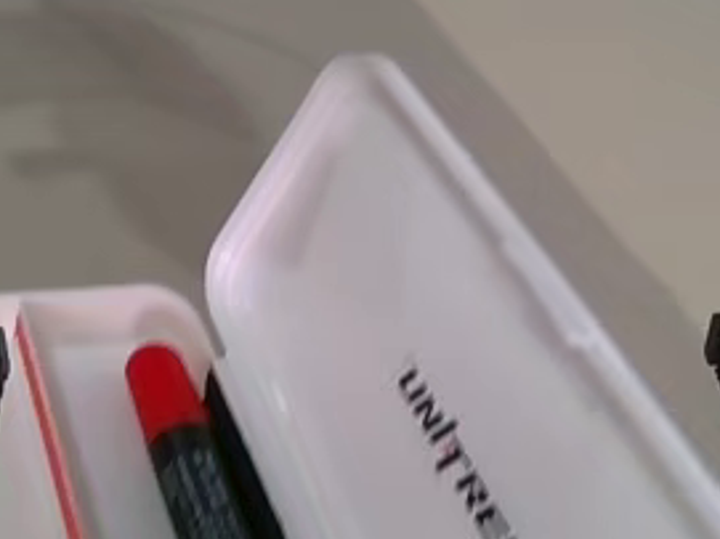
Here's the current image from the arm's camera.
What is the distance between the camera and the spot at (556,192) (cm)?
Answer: It's 46.8 cm away.
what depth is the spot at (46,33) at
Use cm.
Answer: The depth is 42.8 cm.
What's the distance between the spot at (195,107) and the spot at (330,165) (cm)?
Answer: ~17.8 cm
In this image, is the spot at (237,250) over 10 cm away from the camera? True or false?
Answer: true
